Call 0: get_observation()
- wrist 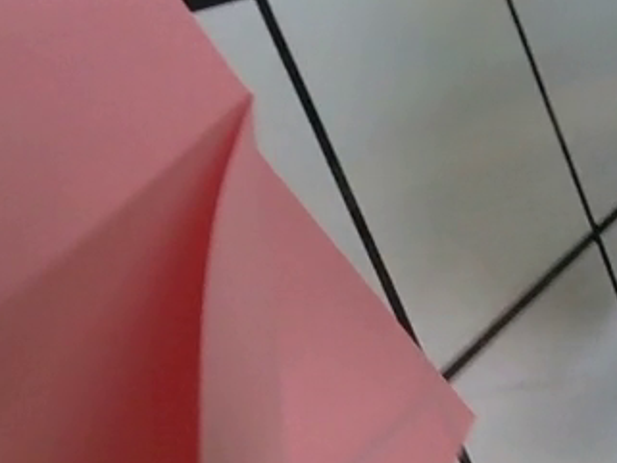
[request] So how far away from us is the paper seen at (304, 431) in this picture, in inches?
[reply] around 6.0 inches
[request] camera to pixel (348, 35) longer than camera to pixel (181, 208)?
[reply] yes
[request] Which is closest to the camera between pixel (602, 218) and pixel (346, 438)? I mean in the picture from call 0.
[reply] pixel (346, 438)
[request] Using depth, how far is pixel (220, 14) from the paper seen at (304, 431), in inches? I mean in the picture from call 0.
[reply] around 3.4 inches
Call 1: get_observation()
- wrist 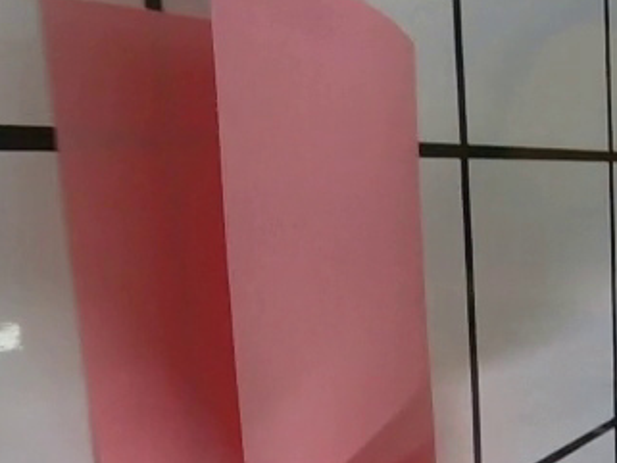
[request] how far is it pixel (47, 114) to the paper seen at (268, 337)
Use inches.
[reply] around 2.3 inches
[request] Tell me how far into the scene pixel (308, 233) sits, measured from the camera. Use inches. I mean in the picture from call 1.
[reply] around 6.3 inches
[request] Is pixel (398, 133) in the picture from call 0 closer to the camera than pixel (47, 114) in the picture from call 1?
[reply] no
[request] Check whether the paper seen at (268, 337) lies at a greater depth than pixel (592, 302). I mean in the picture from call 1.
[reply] no
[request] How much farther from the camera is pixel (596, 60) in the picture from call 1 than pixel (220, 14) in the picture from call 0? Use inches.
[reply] 4.5 inches
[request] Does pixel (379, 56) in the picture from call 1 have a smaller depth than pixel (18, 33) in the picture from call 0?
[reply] no
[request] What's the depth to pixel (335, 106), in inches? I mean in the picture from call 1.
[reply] around 6.6 inches
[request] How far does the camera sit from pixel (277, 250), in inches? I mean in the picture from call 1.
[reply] around 6.1 inches
